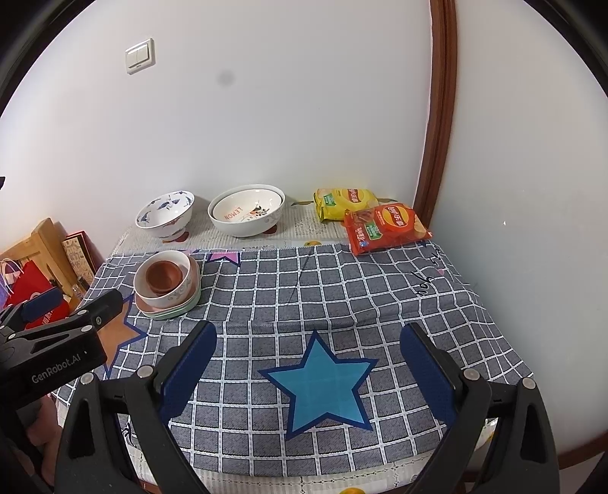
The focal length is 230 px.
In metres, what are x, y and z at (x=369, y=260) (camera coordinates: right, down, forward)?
(0.129, 0.003, 0.489)

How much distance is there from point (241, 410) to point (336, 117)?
66.1cm

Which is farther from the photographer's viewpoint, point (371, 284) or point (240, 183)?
point (240, 183)

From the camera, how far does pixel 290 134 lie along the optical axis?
0.554 meters

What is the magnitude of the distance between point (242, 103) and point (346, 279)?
0.493 m

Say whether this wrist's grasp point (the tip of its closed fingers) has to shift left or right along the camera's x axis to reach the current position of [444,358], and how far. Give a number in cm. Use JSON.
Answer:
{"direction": "right", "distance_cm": 5.4}

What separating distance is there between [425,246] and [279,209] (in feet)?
1.174

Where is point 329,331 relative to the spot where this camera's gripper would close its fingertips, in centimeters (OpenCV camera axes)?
(3.1, 8.2, 23.7)

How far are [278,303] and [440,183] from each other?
0.592 m

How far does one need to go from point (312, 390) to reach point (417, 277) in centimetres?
30.0

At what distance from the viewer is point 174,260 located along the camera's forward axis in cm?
41.0

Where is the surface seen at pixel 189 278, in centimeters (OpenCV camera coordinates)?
(-21.1, 3.5, 37.5)

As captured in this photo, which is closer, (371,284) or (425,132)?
(371,284)

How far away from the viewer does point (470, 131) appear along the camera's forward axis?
16.85 inches

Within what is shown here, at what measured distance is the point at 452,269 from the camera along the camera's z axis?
1.591 feet

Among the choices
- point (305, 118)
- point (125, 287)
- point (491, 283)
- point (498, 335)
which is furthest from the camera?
point (305, 118)

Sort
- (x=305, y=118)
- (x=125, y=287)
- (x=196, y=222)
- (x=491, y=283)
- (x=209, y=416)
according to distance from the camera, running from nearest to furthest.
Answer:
(x=209, y=416) → (x=125, y=287) → (x=491, y=283) → (x=305, y=118) → (x=196, y=222)

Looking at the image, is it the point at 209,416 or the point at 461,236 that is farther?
the point at 461,236

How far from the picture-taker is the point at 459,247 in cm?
56.9

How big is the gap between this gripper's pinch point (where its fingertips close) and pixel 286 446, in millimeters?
234

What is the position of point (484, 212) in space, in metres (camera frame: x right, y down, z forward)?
(0.432, -0.113, 0.452)

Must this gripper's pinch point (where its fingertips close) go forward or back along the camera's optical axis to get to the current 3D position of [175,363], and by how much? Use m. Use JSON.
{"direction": "back", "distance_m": 0.056}

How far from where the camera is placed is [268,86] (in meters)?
0.457

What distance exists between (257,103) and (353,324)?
55.0 centimetres

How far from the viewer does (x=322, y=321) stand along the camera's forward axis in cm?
37.4

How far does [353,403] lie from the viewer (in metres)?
0.275

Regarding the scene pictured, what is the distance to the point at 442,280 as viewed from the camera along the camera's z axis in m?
0.414
